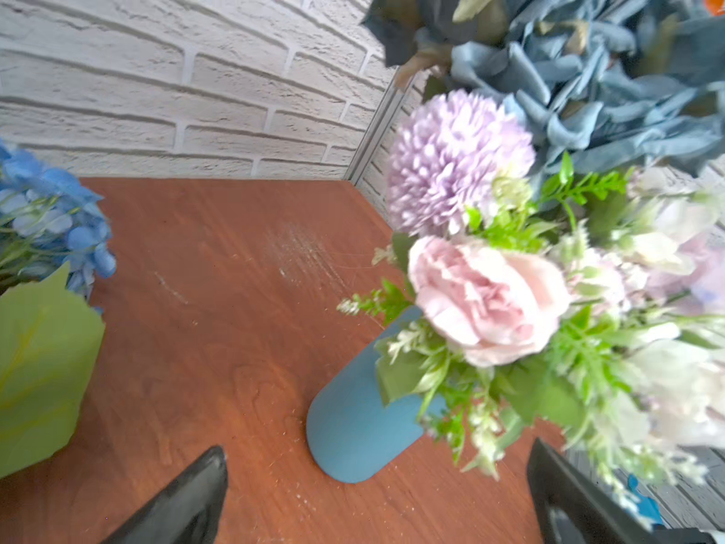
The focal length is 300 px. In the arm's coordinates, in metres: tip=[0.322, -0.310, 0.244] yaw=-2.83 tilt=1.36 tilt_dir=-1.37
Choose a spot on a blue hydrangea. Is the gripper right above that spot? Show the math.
Blue hydrangea: pixel (28, 216)
Where the gripper would land: below the picture
Error right in the picture ≈ -0.239 m
Error up in the picture ≈ 0.190 m
Picture right, in the arm's axes = (cos(yaw), sin(yaw)) = (cos(-2.83), sin(-2.83)) = (-0.952, -0.307)
Picture up, in the arm's axes = (-sin(yaw), cos(yaw)) = (0.307, -0.952)
Move = error right × picture right + error up × picture up = -0.239 × (-0.952, -0.307) + 0.190 × (0.307, -0.952) = (0.286, -0.108) m
Target = tip + move = (0.322, -0.310) + (0.286, -0.108) = (0.608, -0.418) m
Length of the move = √(0.286² + (-0.108)²) = 0.306 m
Lined up (within 0.02 m)? 0.306 ≥ 0.02, so no
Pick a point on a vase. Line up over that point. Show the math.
Vase: pixel (357, 431)
Where the gripper would land: below the picture
Error right in the picture ≈ 0.068 m
Error up in the picture ≈ 0.090 m
Picture right, in the arm's axes = (cos(yaw), sin(yaw)) = (cos(-2.83), sin(-2.83)) = (-0.952, -0.307)
Picture up, in the arm's axes = (-sin(yaw), cos(yaw)) = (0.307, -0.952)
Move = error right × picture right + error up × picture up = 0.068 × (-0.952, -0.307) + 0.090 × (0.307, -0.952) = (-0.037, -0.107) m
Target = tip + move = (0.322, -0.310) + (-0.037, -0.107) = (0.285, -0.417) m
Length of the move = √((-0.037)² + (-0.107)²) = 0.113 m
Lined up before moving (within 0.02 m)? 0.113 ≥ 0.02, so no
